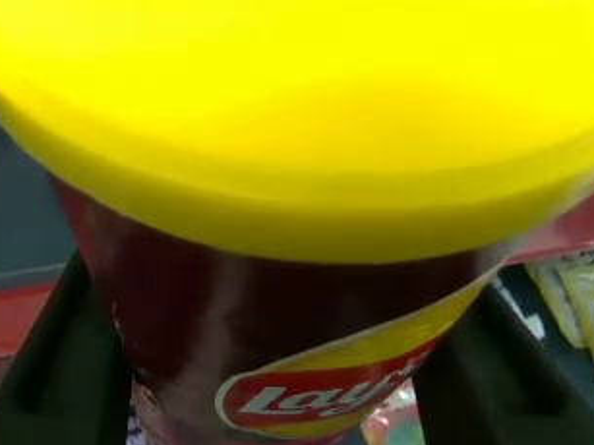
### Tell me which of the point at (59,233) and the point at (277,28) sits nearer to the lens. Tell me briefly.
That would be the point at (277,28).

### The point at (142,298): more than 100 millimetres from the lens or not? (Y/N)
N

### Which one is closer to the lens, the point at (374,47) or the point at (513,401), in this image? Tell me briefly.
Pretty sure it's the point at (374,47).

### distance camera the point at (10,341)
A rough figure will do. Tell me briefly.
That's 347 millimetres.

